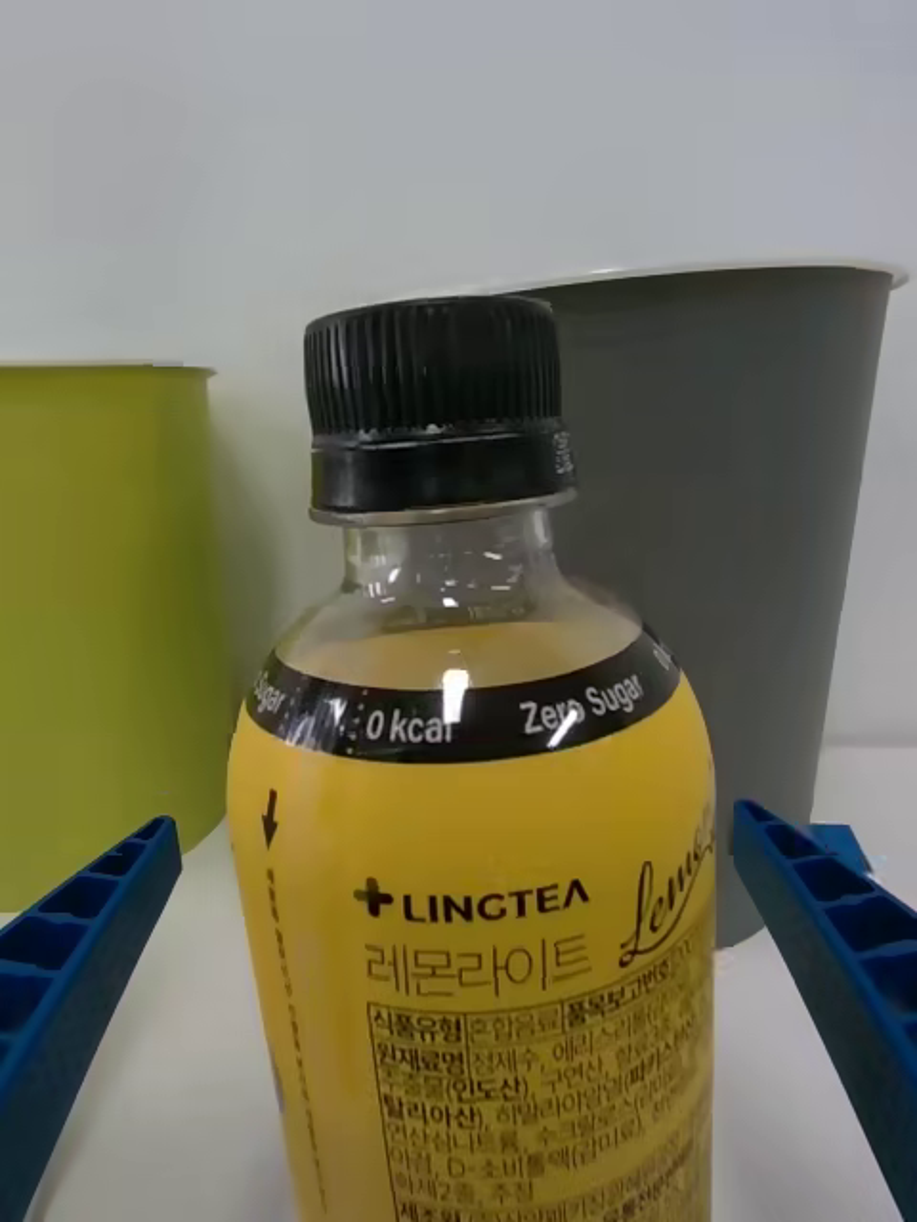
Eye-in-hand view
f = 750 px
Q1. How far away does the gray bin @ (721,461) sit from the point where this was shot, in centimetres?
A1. About 21.0 centimetres.

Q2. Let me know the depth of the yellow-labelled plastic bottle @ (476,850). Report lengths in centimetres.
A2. 6.9 centimetres.

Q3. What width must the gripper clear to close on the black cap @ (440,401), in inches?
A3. Just about 1.1 inches.

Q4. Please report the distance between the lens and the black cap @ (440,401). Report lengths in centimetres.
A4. It's roughly 7.5 centimetres from the lens.

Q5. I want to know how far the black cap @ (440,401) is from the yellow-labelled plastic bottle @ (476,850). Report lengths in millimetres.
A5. Just about 44 millimetres.

